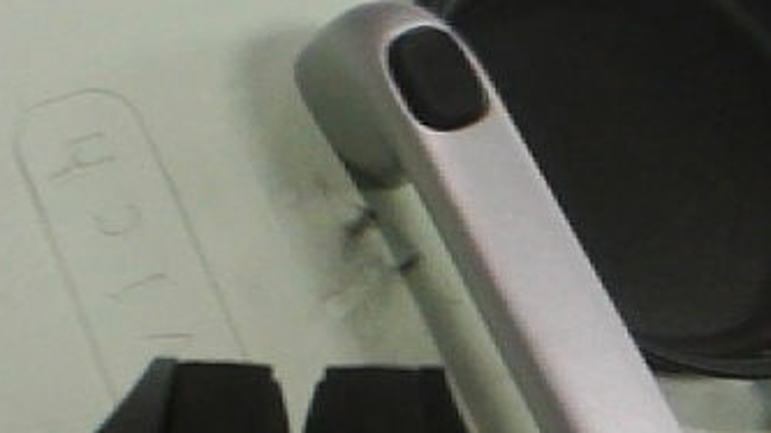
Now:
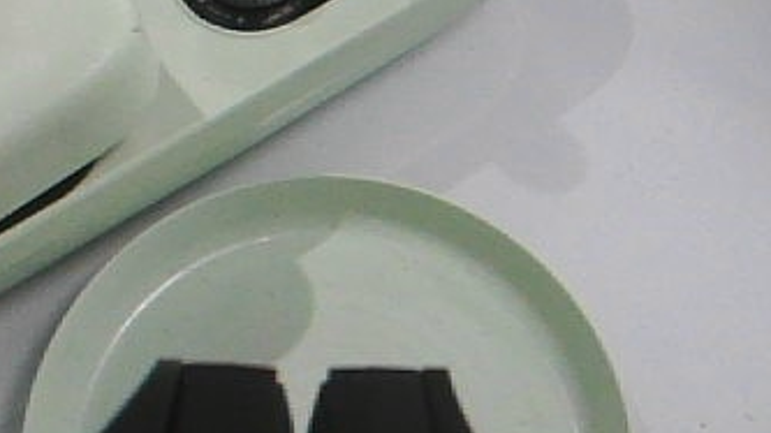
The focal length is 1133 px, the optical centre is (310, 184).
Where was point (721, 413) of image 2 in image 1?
out of view
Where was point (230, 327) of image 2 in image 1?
out of view
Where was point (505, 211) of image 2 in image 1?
out of view
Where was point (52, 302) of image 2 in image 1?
out of view
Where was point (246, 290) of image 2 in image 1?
out of view
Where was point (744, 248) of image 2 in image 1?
out of view
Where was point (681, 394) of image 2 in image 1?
out of view
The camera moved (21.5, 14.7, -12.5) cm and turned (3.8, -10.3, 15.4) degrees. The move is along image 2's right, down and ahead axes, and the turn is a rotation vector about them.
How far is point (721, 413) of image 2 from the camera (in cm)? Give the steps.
Same point in image 1: out of view, so can't triangulate
Depth ≈ 37.1 cm
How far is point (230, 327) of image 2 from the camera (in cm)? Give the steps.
Same point in image 1: out of view, so can't triangulate
Depth ≈ 37.8 cm
